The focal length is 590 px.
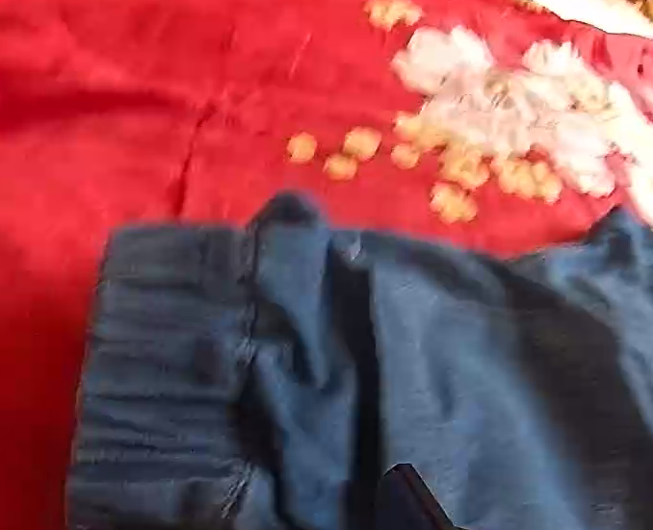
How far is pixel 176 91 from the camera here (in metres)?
0.29

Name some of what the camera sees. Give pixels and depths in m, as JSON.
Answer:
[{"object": "pants", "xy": [561, 404], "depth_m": 0.173}]

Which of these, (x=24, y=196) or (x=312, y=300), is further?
(x=24, y=196)

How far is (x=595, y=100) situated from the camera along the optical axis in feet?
1.48

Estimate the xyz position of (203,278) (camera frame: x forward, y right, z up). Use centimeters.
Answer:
(13.9, -2.9, -0.3)

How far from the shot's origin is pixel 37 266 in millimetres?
190

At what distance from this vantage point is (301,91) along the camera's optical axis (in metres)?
0.32

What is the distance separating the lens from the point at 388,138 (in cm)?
30.9

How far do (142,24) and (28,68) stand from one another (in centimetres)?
7.4

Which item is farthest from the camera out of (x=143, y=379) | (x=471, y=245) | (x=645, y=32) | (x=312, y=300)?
(x=645, y=32)

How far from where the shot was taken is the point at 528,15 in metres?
0.50

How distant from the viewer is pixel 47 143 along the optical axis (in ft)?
0.85

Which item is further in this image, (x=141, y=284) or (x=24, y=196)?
(x=24, y=196)

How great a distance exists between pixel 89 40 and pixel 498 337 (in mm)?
265

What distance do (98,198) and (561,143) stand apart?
0.28 m

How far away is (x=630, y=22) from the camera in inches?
35.32

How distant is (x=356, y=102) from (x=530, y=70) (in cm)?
20.3

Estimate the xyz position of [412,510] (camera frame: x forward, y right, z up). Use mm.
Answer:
(94, 16, -41)
